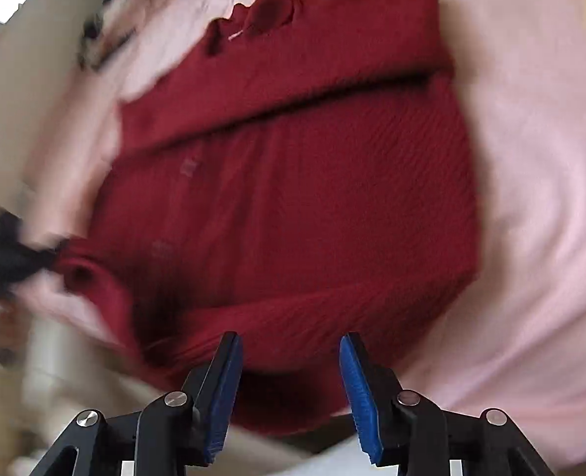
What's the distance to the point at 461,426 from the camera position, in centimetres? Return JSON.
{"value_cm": 5.9}
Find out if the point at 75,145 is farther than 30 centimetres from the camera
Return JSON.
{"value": true}
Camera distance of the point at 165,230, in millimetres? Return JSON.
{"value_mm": 282}
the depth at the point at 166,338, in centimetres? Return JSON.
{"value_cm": 23.8}
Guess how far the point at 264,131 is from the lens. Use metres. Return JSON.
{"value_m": 0.258}
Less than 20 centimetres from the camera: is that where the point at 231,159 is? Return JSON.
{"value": false}
